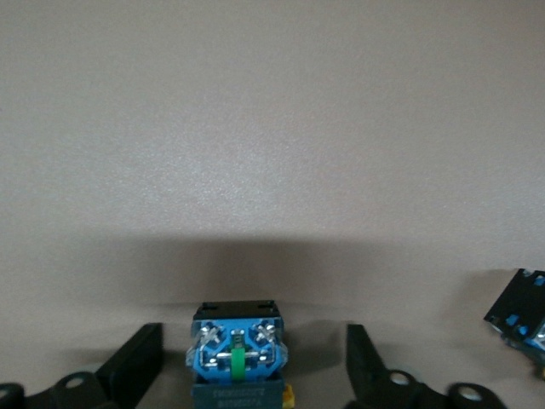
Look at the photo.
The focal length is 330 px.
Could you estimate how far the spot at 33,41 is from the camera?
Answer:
14.4 cm.
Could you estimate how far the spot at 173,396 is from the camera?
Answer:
14.4 cm.
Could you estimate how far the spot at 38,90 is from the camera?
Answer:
14.3 cm.
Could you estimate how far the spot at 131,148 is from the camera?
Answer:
14.6 cm.
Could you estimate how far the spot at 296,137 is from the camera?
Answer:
15.4 cm.
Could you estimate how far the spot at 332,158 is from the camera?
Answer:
15.5 cm.
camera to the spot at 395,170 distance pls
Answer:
15.8 cm.
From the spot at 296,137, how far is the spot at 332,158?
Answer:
1.9 cm.
